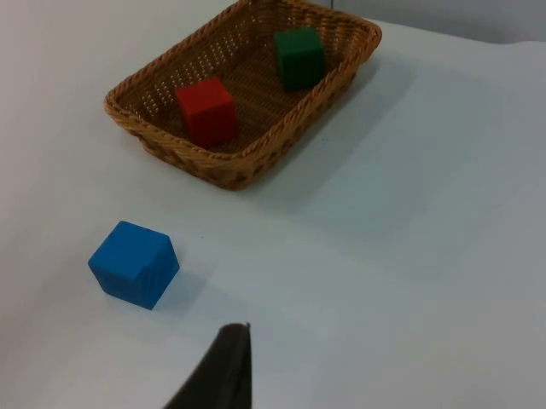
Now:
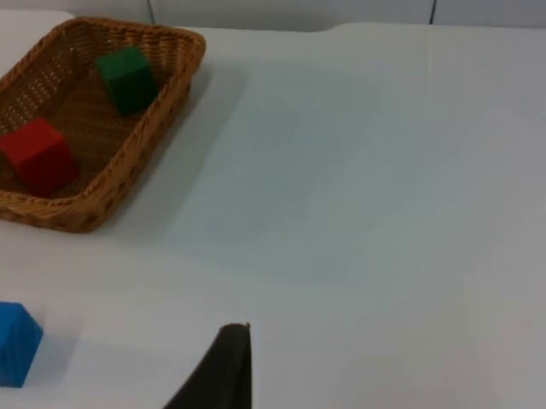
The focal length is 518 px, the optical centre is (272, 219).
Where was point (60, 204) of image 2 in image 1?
[219, 158]
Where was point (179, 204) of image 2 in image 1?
[320, 183]
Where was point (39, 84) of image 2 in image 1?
[220, 48]
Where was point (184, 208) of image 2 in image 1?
[324, 188]
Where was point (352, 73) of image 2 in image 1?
[526, 92]
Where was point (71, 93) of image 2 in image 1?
[244, 61]
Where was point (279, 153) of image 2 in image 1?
[429, 157]
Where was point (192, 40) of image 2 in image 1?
[368, 30]
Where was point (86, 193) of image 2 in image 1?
[243, 154]
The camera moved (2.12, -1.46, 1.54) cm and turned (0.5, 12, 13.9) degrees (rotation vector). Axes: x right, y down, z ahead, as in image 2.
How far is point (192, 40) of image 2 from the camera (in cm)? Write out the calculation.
Match in image 1: (368, 30)
Lens distortion: small
Without the rotation = (368, 30) rotated by (-0.5, -12, -13.9) degrees = (212, 32)
Disparity in x = 212 - 192 = 20 px
Pixels from centre = 212 - 272 = -60 px
Depth = (focal length * move right - pixels from centre * move ahead) / disparity = (518 * 2.12 - (-60) * 1.54) / 20 = (1098.16 - (-92.4)) / 20 = 1190.56 / 20 = 59.5 cm
